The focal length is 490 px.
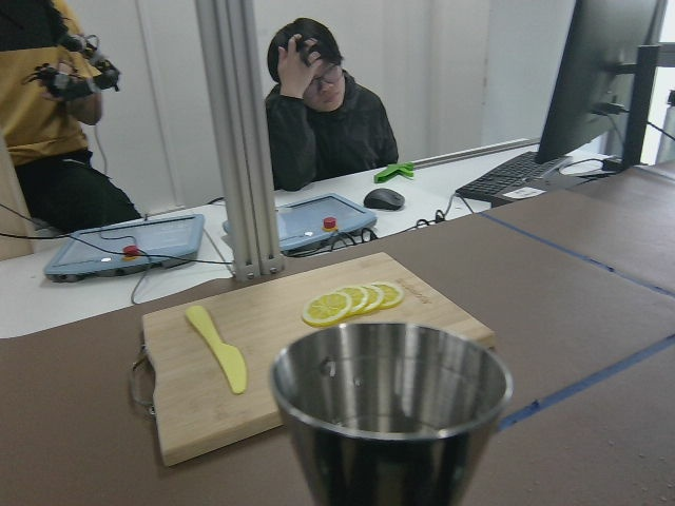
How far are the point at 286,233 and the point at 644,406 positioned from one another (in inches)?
29.07

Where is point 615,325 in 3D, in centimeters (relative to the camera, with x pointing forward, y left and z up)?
(52.9, -29.9, -7.5)

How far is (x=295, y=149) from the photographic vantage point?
52.80 inches

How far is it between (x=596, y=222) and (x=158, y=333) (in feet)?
2.197

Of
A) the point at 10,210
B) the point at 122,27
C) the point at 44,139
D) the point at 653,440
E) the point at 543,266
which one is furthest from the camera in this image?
the point at 122,27

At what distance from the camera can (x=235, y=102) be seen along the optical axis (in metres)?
0.582

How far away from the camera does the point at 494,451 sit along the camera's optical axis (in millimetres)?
387

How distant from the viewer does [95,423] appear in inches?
17.70

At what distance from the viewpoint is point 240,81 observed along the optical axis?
577mm

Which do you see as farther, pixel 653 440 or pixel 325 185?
pixel 325 185

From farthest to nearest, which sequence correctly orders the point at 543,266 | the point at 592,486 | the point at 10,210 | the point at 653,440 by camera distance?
the point at 10,210 > the point at 543,266 > the point at 653,440 > the point at 592,486

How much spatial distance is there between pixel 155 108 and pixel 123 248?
1.514m

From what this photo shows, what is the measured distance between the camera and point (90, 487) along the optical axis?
384 millimetres

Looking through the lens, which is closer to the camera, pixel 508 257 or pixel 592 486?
pixel 592 486

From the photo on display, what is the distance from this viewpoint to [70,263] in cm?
97.8

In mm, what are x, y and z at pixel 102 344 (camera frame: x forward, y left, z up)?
(565, 271, -102)

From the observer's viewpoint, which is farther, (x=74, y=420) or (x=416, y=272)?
(x=416, y=272)

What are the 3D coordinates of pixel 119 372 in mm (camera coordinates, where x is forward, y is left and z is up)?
(515, 229, -123)

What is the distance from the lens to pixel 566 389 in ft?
1.461

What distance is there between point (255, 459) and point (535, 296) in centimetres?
38.2

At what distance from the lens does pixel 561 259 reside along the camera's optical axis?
67.5 centimetres

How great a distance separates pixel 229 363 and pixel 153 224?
756mm

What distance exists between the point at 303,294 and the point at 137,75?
2.032 m
